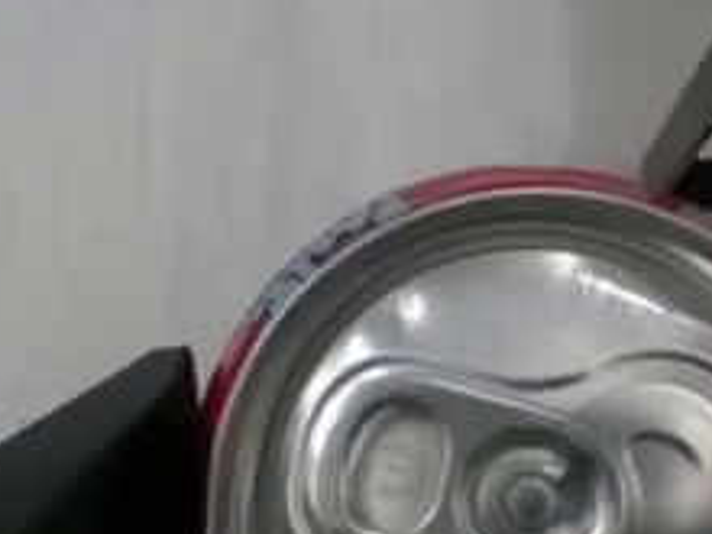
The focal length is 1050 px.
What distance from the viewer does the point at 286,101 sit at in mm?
218

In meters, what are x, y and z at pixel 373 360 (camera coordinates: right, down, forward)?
(0.002, 0.008, 0.088)

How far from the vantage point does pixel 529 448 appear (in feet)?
0.281

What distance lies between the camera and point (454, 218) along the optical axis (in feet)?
0.293

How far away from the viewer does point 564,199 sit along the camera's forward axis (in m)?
0.089

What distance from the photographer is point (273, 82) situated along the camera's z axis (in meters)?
0.219

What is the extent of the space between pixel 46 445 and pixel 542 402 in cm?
3.9

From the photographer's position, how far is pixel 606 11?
0.702 ft

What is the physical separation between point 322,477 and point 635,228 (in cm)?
3.4

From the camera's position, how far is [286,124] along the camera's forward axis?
217 mm

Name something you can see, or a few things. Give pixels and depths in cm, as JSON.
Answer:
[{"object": "red canned beverage", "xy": [519, 496], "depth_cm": 8.5}]

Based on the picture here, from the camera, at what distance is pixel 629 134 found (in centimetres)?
20.9

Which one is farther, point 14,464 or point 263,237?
point 263,237

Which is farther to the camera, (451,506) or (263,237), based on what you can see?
(263,237)

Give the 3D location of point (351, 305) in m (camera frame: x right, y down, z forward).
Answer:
(0.000, 0.003, 0.089)

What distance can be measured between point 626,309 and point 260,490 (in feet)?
0.111
